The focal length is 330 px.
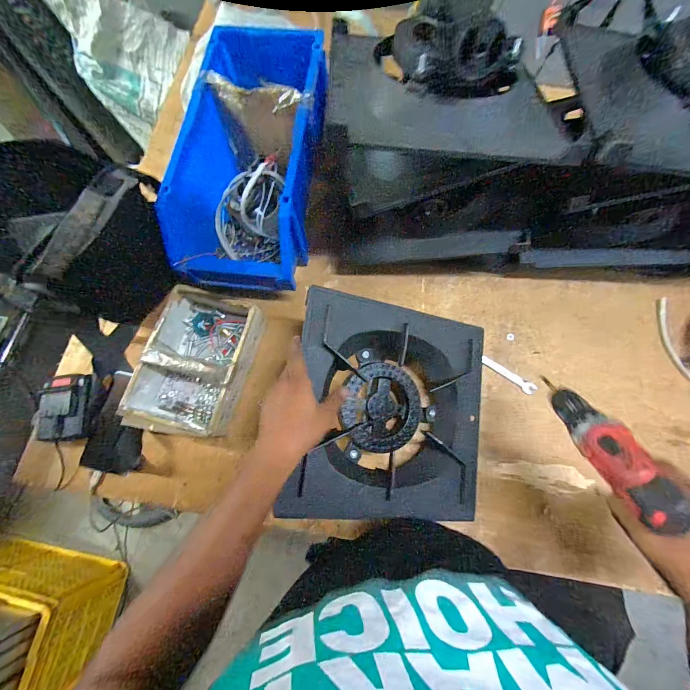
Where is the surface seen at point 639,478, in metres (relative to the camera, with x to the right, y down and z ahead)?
(0.281, 0.127, 0.310)

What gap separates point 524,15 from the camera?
0.60 meters

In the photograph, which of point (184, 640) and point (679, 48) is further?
point (679, 48)

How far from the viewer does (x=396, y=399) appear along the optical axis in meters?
0.51

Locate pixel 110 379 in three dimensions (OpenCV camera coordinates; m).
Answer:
(-0.416, 0.061, 0.579)

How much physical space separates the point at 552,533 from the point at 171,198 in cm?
76.9

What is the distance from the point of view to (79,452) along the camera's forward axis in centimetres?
54.7

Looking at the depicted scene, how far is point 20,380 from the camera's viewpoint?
143.8 centimetres

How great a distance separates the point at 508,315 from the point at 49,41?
1525 mm

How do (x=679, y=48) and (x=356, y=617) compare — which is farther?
(x=679, y=48)

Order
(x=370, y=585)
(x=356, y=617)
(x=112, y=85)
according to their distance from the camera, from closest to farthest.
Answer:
(x=356, y=617) → (x=370, y=585) → (x=112, y=85)

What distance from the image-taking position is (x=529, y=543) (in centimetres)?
49.5

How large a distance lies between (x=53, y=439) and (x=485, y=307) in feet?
2.54

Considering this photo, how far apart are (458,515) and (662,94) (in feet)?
1.93

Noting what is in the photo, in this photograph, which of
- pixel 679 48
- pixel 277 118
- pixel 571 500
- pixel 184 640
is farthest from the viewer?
pixel 277 118

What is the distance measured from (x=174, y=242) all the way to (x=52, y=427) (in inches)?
14.35

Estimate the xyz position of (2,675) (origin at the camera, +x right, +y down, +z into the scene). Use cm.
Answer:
(-87.7, 84.8, 83.6)

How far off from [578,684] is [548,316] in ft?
1.77

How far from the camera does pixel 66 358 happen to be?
59.4 cm

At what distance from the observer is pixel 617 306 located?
0.59 meters

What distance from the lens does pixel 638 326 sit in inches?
22.88

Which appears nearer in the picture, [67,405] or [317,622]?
[317,622]

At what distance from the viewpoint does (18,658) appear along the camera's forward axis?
86.7 cm
